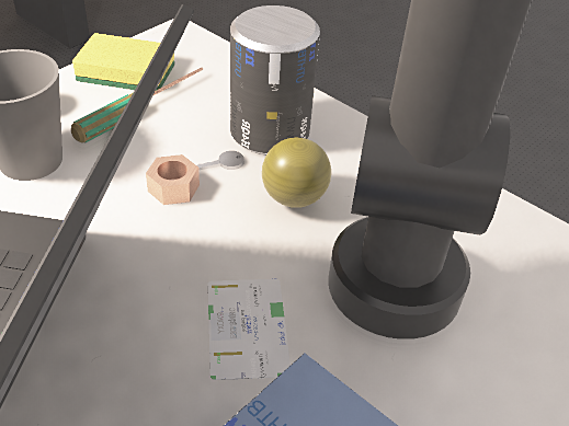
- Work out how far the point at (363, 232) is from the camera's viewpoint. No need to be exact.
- Roughly 507mm from the viewpoint.
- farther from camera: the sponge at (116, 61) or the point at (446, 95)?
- The sponge at (116, 61).
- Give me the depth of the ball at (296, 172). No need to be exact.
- Looks like 534mm.
